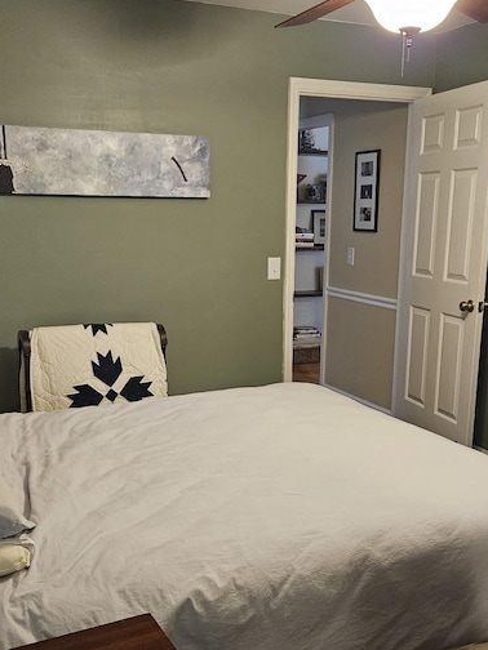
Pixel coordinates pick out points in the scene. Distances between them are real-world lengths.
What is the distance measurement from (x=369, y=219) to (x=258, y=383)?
160 cm

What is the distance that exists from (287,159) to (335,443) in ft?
6.88

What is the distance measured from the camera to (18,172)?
3354 millimetres

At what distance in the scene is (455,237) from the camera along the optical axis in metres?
3.95

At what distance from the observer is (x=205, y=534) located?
1.69m

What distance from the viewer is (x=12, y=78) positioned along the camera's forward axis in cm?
333

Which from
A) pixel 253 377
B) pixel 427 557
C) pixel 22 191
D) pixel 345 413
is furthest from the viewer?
pixel 253 377

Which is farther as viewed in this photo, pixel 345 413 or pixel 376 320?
pixel 376 320

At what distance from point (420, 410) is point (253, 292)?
132cm

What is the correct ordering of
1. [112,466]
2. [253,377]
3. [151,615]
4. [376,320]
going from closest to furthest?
1. [151,615]
2. [112,466]
3. [253,377]
4. [376,320]

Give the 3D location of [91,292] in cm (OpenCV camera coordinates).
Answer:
(-79, -16, 361)

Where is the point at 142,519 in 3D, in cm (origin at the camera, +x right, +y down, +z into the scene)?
(-27, 52, 180)

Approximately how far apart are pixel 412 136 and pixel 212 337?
5.73 feet

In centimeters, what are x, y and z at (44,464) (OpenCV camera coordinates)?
(-64, 45, 220)

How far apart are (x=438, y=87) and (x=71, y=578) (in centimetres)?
381

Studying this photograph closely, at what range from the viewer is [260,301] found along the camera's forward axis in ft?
13.2

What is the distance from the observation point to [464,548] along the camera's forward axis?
173cm

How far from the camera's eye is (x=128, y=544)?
1644mm

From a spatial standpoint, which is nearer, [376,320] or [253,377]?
[253,377]

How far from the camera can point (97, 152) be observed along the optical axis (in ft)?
11.5

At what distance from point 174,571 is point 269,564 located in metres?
0.22

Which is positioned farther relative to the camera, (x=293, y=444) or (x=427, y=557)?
(x=293, y=444)

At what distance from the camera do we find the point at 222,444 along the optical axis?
238cm
